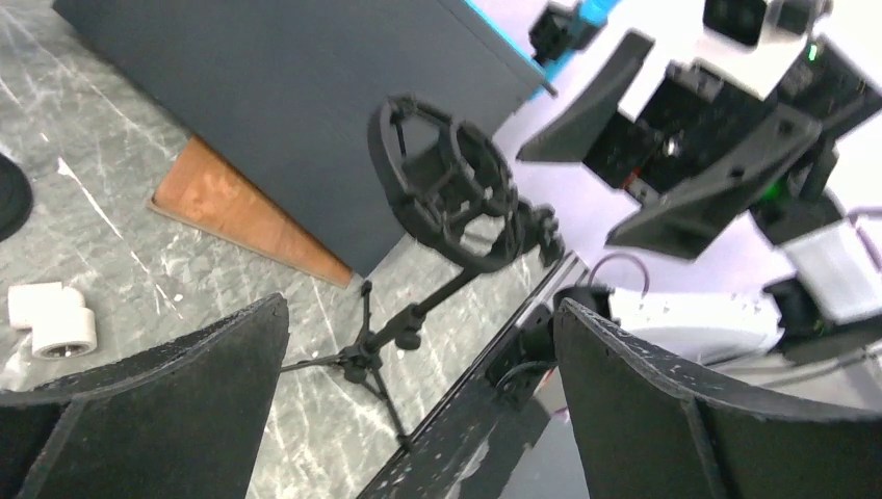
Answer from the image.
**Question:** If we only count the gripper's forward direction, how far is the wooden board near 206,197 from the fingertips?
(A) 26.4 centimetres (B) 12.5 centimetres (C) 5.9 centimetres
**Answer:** A

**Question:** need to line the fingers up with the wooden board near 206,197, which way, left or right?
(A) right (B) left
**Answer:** B

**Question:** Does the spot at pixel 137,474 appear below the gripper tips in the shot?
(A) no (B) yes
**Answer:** B

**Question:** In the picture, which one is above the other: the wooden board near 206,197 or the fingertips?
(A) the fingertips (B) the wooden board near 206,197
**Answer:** B

